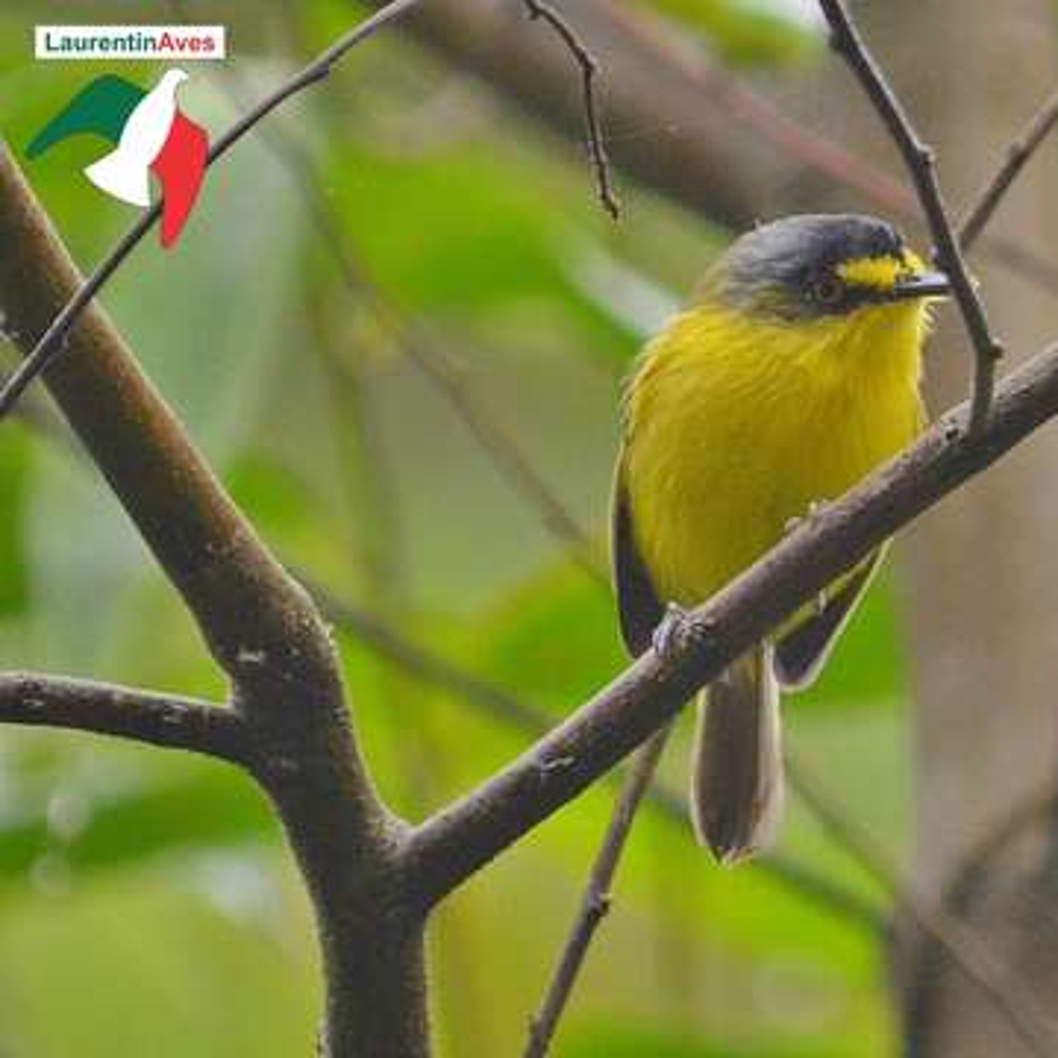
(1) At what distance from the camera does the yellow-breasted bird at pixel column 759, row 468 appear? Answer in centimeters. A rough figure will do. Format: JSON
Solution: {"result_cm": 54}
